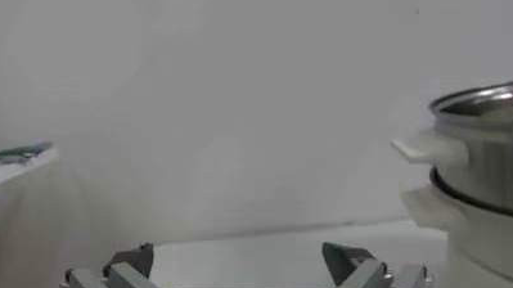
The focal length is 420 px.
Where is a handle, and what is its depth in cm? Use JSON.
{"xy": [428, 148], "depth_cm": 36.2}
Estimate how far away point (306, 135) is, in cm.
69.2
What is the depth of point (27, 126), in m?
0.755
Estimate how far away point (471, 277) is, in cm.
37.2
